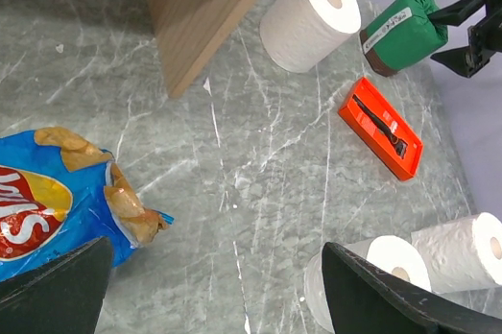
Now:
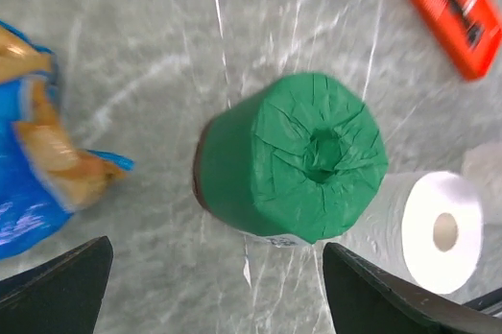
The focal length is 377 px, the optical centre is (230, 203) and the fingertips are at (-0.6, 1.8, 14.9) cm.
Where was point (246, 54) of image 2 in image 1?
[237, 159]
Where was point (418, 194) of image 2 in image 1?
[374, 251]
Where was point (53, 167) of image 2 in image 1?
[126, 215]
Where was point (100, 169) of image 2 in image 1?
[156, 217]
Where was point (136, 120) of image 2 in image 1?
[160, 203]
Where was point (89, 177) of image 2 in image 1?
[150, 222]
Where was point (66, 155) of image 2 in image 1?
[137, 207]
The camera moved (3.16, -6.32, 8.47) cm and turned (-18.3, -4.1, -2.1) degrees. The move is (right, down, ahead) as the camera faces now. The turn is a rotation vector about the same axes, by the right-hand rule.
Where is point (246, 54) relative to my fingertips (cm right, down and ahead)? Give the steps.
In image 1: (237, 159)
Lens distortion: small
Corrected for the turn = (237, 159) rotated by (18.3, 4.1, 2.1) degrees = (270, 28)
Parallax in y = 28 - 54 = -26 px
Pixels from centre = 28 - 203 = -175 px
Depth = (focal length · move down - pixels from centre · move ahead) / parallax = (377 · (-6.32) - (-175) · 8.47) / (-26) = (-2382.64 - (-1482.25)) / (-26) = -900.39 / (-26) = 34.6 cm
Right of the camera = (x - centre x) · depth / focal length = (246 - 230) · 34.6 / 377 = 1.5 cm
Down from the camera = (y - centre y) · depth / focal length = (54 - 203) · 34.6 / 377 = -13.7 cm
Offset = (right, down, depth) - fingertips = (1.5, -13.7, 34.6) - (-0.6, 1.8, 14.9) = (2.1, -15.5, 19.7) cm
Between the fingers? no
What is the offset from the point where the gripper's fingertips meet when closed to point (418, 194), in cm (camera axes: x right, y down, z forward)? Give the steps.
In image 1: (374, 251)
Lens distortion: small
Corrected for the turn = (374, 251) rotated by (18.3, 4.1, 2.1) degrees = (408, 135)
Parallax in y = 135 - 194 = -59 px
Pixels from centre = 135 - 203 = -68 px
Depth = (focal length · move down - pixels from centre · move ahead) / parallax = (377 · (-6.32) - (-68) · 8.47) / (-59) = (-2382.64 - (-575.96)) / (-59) = -1806.68 / (-59) = 30.6 cm
Right of the camera = (x - centre x) · depth / focal length = (418 - 230) · 30.6 / 377 = 15.3 cm
Down from the camera = (y - centre y) · depth / focal length = (194 - 203) · 30.6 / 377 = -0.7 cm
Offset = (right, down, depth) - fingertips = (15.3, -0.7, 30.6) - (-0.6, 1.8, 14.9) = (15.9, -2.5, 15.7) cm
Between the fingers? no
